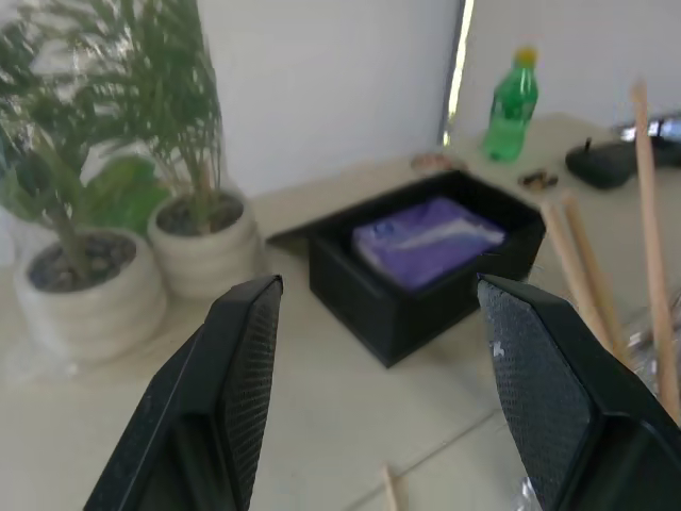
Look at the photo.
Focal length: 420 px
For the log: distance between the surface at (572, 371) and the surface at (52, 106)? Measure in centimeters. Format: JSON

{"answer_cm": 36.0}

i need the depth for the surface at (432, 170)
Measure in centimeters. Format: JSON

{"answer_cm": 61.8}

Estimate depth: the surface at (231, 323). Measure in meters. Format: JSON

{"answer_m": 0.074}

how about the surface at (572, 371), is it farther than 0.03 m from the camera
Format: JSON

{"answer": true}

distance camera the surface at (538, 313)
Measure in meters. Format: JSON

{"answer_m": 0.074}

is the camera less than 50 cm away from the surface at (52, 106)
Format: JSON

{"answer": true}

